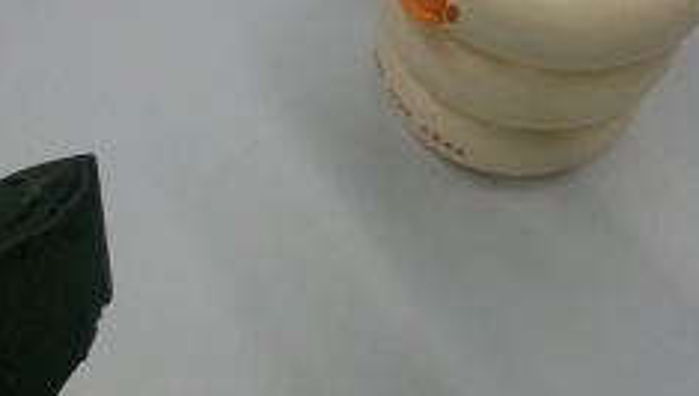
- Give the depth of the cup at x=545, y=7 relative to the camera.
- The cup at x=545, y=7 has a depth from the camera of 6.2 inches.
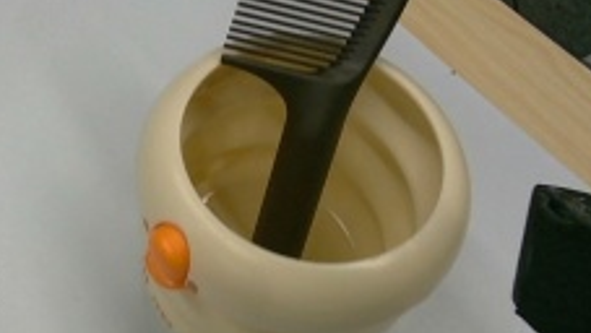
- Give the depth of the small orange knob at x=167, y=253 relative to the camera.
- The small orange knob at x=167, y=253 has a depth from the camera of 5.9 inches.
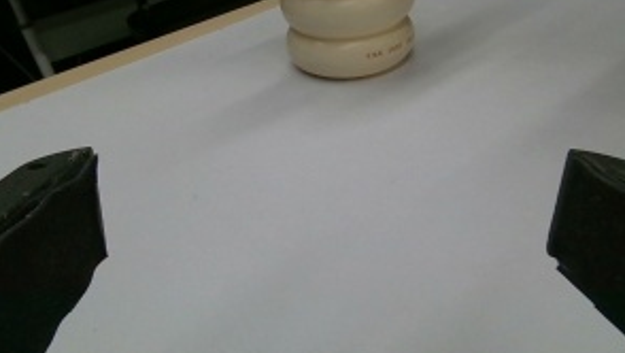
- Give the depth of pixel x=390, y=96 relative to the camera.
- Pixel x=390, y=96 has a depth from the camera of 13.2 inches.
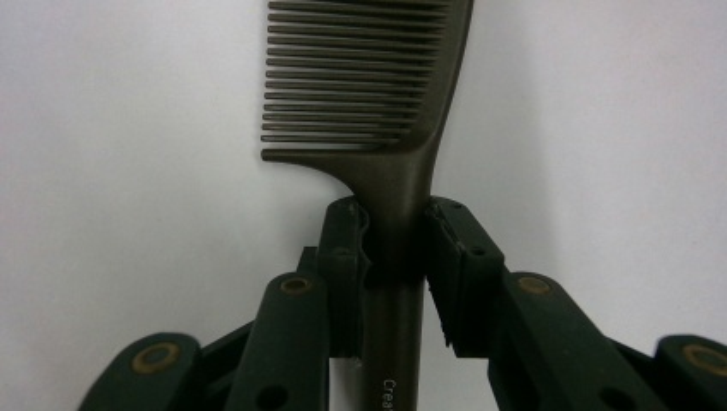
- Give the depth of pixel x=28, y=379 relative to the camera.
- Pixel x=28, y=379 has a depth from the camera of 3.8 inches.
